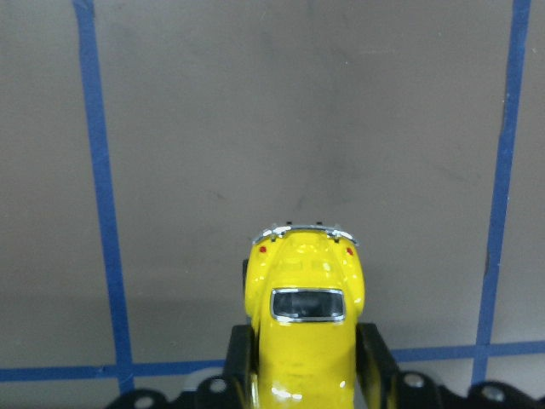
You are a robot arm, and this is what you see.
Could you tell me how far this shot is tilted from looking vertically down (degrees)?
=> approximately 13°
